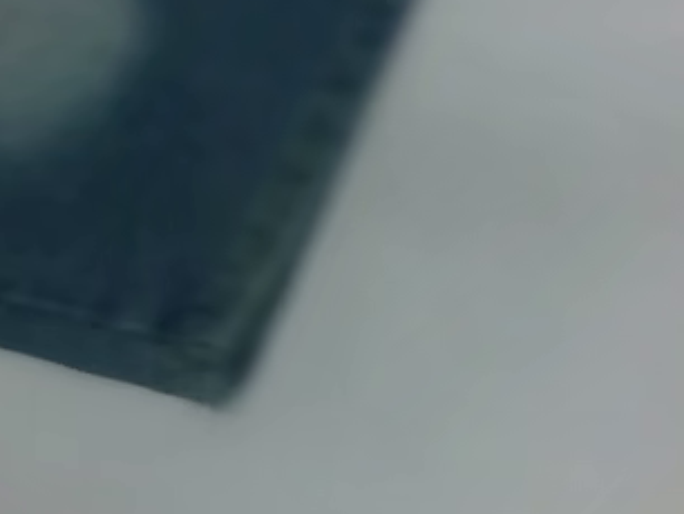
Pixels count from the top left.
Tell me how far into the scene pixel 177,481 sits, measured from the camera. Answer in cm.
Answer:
39.4 cm
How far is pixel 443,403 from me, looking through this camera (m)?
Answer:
0.390 m
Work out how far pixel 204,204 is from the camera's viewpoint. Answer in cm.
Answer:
41.5 cm
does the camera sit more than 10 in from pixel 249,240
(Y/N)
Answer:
Y
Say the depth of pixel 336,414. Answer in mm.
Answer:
393 mm
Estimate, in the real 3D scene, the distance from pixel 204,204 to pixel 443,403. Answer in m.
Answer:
0.095 m
